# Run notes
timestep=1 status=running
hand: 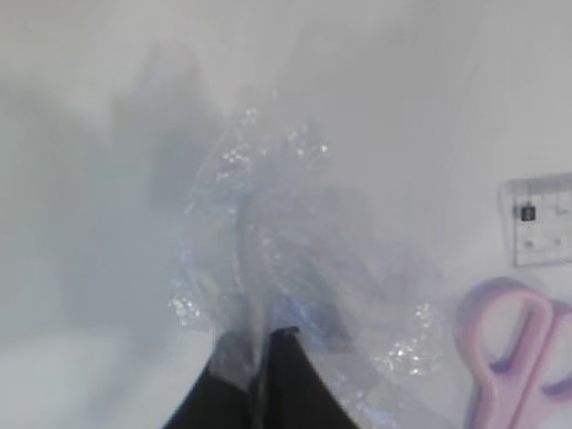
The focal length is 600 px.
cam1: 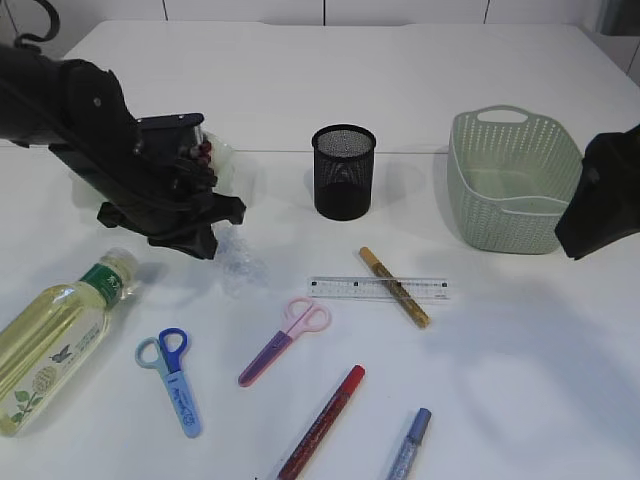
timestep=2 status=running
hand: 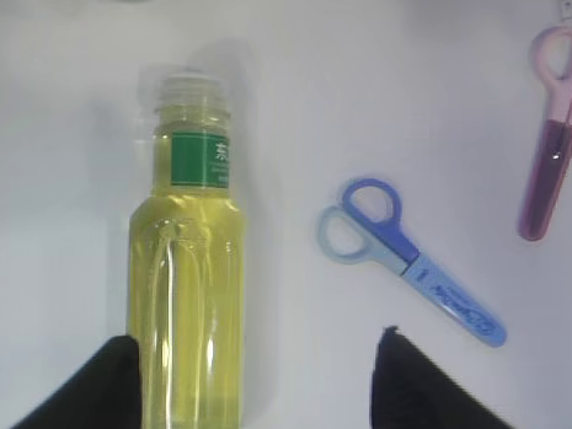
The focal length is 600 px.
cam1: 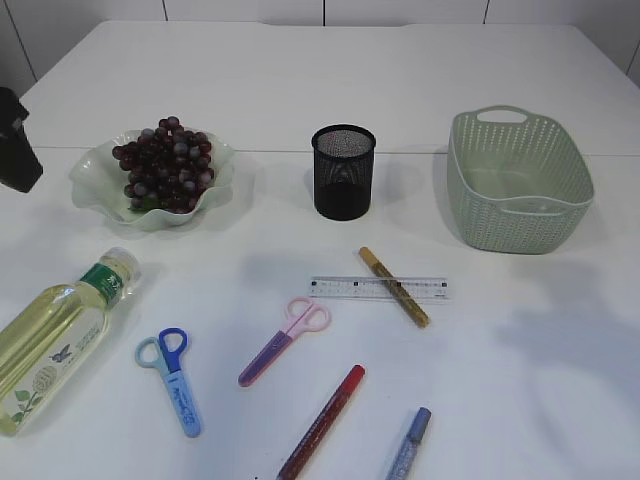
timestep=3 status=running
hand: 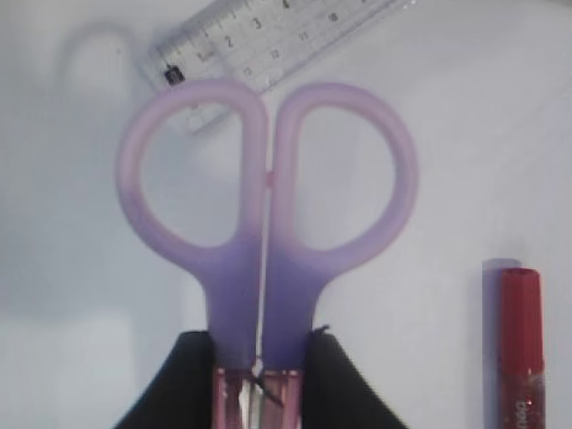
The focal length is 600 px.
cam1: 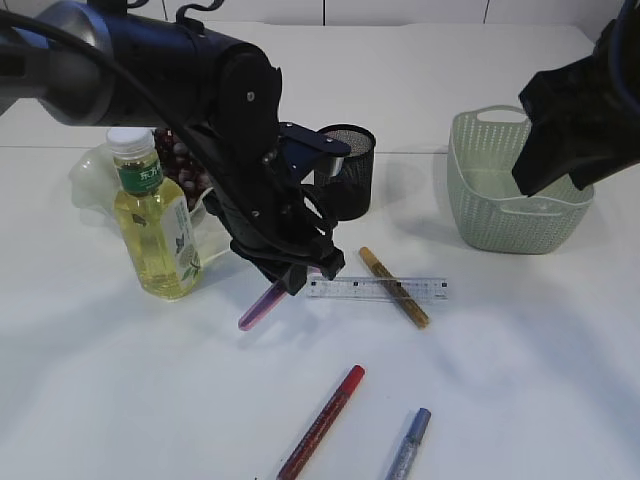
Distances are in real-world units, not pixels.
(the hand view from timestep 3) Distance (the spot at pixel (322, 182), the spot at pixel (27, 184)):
93 mm
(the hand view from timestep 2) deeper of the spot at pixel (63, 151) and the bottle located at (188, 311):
The spot at pixel (63, 151)
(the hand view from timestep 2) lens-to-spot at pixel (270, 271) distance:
348 mm
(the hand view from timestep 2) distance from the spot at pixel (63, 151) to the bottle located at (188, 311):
127 mm
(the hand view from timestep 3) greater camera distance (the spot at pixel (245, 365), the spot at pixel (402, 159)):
The spot at pixel (402, 159)
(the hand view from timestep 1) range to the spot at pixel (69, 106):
161 mm
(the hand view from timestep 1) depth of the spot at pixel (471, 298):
192 mm
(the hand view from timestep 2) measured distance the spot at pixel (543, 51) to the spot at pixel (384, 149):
103 mm
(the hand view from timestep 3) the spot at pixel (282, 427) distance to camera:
120 mm
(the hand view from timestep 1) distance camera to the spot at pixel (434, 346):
190 mm
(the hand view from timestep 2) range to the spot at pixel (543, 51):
352 mm
